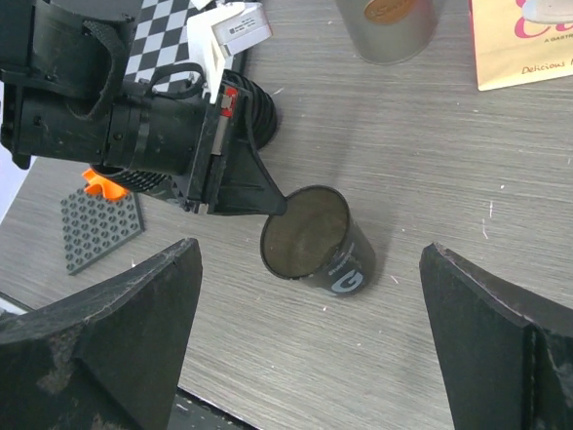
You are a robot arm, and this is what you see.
[request] How wide is the cup @ (x=316, y=249), for grasping purposes?
[reply] I'd say 3.3 inches.
[request] The chessboard @ (x=161, y=42) is how far from the camera?
[reply] Its depth is about 26.1 inches.
[request] Straight-line distance, the chessboard @ (x=161, y=42) to the cup @ (x=316, y=249)?
[reply] Best guess: 18.3 inches.
